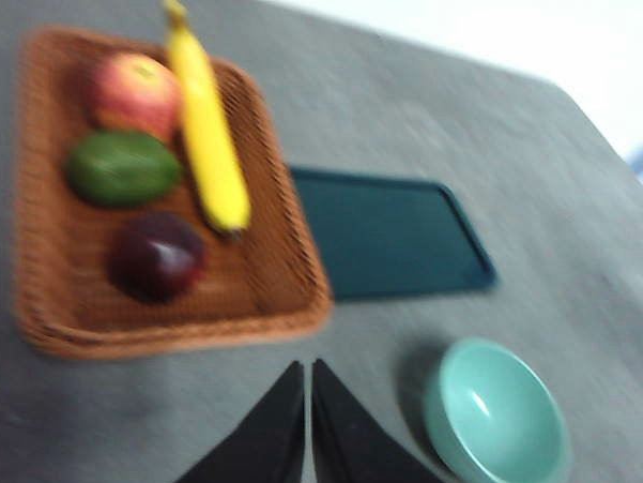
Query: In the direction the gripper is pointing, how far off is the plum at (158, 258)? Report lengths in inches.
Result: 7.1 in
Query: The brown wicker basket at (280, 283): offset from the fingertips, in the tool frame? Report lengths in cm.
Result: 2.3 cm left / 7.8 cm down / 23.8 cm forward
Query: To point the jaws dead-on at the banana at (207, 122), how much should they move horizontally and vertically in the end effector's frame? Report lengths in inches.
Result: 3.4 in left / 1.3 in up
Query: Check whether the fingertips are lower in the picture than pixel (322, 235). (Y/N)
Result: Y
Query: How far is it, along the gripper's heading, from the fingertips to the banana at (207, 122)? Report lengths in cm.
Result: 31.8 cm
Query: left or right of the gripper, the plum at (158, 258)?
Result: left
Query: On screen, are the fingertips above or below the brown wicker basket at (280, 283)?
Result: below
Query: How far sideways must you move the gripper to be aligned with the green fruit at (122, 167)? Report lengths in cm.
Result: 13.2 cm left
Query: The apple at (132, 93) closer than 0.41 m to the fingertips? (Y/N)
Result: Y
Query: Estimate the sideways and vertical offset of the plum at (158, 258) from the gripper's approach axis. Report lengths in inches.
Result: 3.7 in left / 1.4 in down
